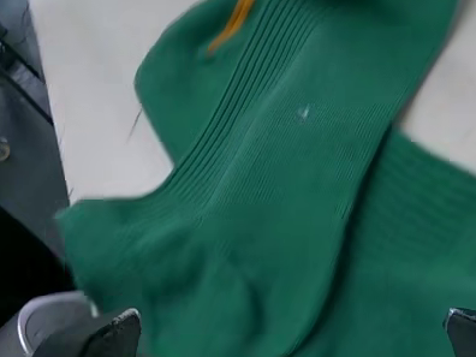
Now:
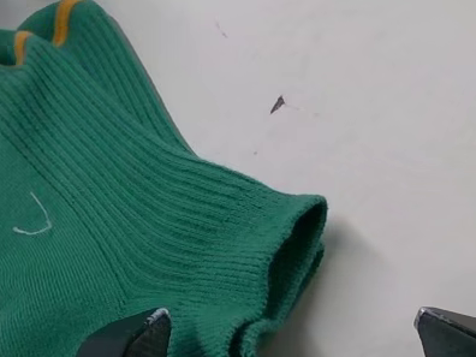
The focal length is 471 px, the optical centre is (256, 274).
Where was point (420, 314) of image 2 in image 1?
on the gripper
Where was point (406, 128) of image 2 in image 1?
out of view
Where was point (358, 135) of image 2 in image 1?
out of view
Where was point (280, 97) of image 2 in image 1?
out of view
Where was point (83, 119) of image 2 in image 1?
[279, 88]
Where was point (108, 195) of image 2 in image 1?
[311, 161]
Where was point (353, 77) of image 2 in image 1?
out of view
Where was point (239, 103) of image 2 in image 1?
[448, 85]
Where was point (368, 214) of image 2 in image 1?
out of view
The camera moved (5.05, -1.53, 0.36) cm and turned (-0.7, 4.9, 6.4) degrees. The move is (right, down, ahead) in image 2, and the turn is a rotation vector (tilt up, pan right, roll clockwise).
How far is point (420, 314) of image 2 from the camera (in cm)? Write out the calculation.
Match in image 1: it moves with the camera, so can't triangulate
Depth by eye ≈ 10.6 cm
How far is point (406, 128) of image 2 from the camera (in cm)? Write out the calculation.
Match in image 1: out of view, so can't triangulate
Depth by eye ≈ 13.7 cm
